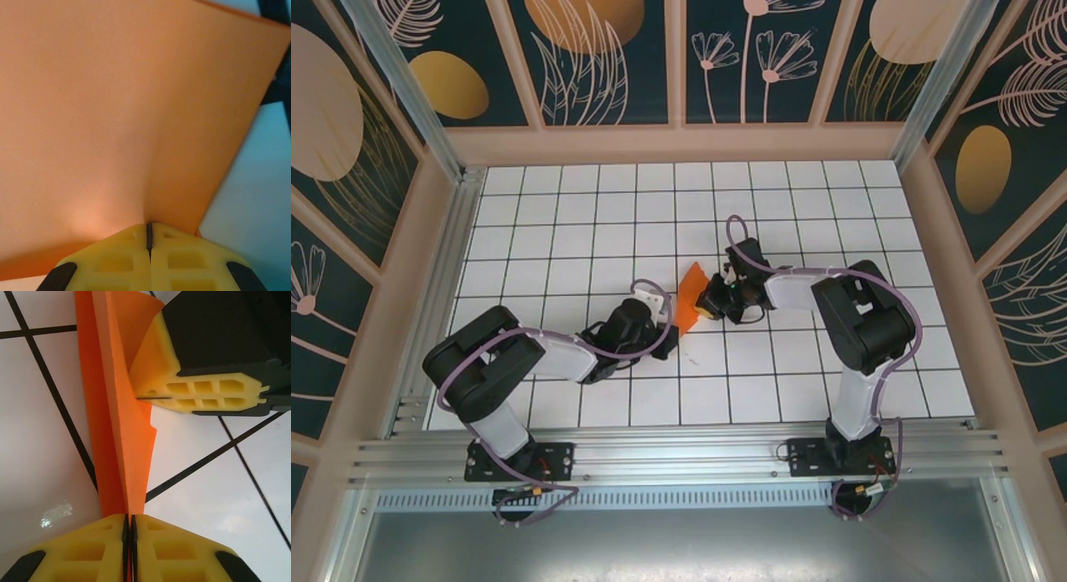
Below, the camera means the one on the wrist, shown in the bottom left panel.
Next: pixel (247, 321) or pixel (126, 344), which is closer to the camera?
The nearer one is pixel (247, 321).
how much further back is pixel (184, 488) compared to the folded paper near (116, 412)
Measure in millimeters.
22 mm behind.
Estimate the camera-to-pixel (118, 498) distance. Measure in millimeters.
The camera is 107 mm from pixel (118, 498).
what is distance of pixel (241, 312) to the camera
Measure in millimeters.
It's roughly 95 mm from the lens.
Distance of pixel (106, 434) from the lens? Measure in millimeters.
That's 115 mm.
